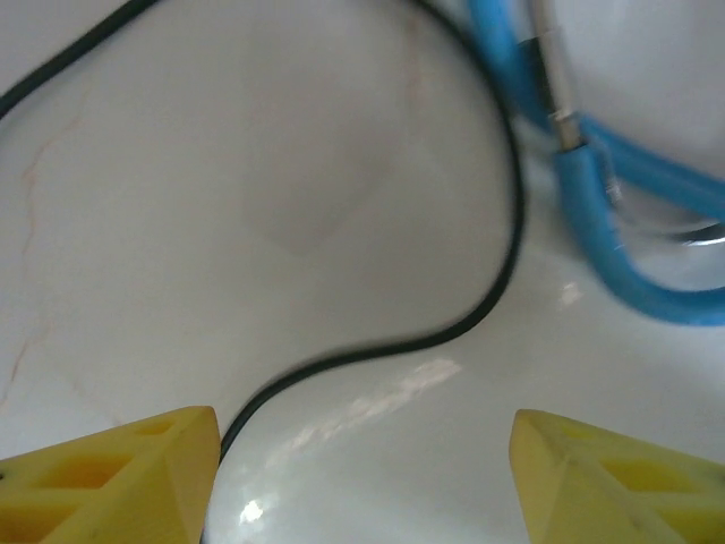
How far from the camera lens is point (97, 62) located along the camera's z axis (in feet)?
0.355

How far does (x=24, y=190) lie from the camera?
11.8 centimetres

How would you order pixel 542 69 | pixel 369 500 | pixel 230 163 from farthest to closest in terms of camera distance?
pixel 369 500, pixel 230 163, pixel 542 69

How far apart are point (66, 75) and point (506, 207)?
0.114 meters

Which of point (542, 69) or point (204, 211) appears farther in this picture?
point (204, 211)

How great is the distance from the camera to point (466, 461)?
0.130 m

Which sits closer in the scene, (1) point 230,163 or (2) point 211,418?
(2) point 211,418

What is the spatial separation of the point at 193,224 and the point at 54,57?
0.169ft

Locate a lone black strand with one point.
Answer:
[340,360]

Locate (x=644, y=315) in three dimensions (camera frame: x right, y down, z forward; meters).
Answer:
(0.070, 0.011, 0.110)

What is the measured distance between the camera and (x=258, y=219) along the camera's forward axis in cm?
11.6

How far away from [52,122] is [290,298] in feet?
0.248

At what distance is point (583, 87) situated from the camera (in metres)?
0.101

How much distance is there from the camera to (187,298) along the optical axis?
123mm

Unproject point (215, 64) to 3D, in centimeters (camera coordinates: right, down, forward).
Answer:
(-3.5, -5.0, 10.6)

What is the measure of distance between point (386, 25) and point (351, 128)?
0.079ft

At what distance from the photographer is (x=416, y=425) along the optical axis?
12.8cm

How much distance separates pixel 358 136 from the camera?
0.109 metres
